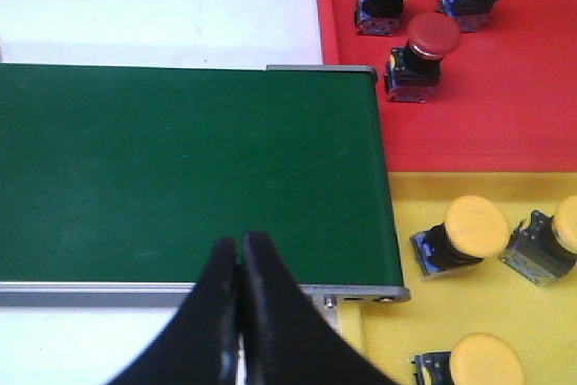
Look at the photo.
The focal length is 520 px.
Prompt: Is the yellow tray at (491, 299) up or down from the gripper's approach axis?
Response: Down.

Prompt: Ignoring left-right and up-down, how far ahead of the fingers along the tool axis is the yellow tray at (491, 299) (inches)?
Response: About 7.9 inches.

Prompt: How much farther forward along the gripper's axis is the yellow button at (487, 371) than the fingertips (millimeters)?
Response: About 112 millimeters.

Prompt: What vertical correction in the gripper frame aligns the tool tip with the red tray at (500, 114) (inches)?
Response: Down by 2.5 inches.

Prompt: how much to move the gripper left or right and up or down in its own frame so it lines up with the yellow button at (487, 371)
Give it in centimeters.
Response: Right by 12.5 centimeters, down by 13.8 centimeters.

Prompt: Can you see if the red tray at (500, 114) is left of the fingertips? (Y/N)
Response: N.

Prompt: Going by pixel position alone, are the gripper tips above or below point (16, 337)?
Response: Above.

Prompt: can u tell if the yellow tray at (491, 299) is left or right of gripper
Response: Right.

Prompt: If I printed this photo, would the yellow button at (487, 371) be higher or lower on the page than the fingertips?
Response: Lower.

